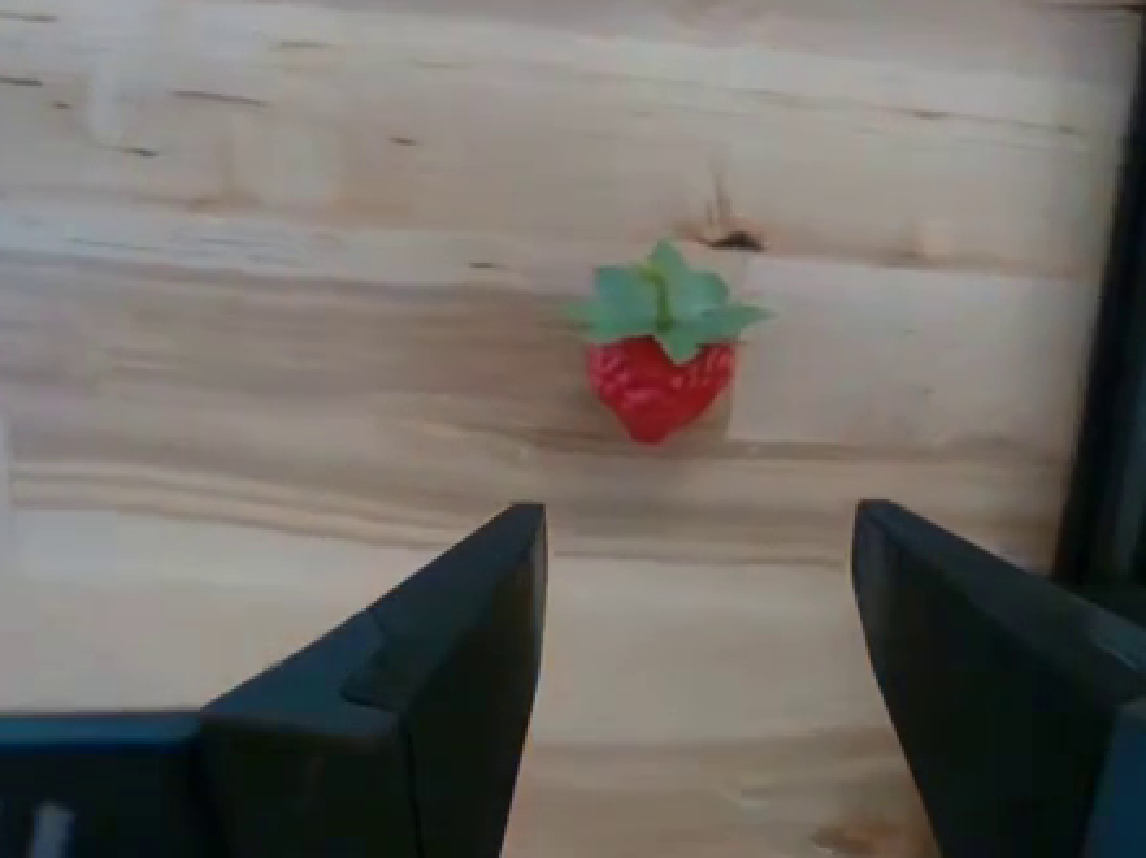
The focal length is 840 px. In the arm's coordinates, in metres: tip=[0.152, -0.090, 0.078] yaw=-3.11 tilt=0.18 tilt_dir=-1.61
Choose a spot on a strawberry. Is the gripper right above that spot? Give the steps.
Strawberry: at (666, 367)
Spot straight below the gripper: (673, 417)
Error right in the picture ~ -0.002 m
Error up in the picture ~ 0.012 m
Picture right, in the arm's axes = (cos(yaw), sin(yaw)) = (cos(-3.11), sin(-3.11)) = (-1.000, -0.032)
Picture up, in the arm's axes = (-sin(yaw), cos(yaw)) = (0.032, -1.000)
Move = error right * picture right + error up * picture up = -0.002 * (-1.000, -0.032) + 0.012 * (0.032, -1.000) = (0.002, -0.012) m
Goal = tip + move = (0.152, -0.090) + (0.002, -0.012) = (0.154, -0.102) m
Length of the move = sqrt(0.002**2 + (-0.012)**2) = 0.012 m
Lined up (within 0.02 m)? 0.012 < 0.02, so yes
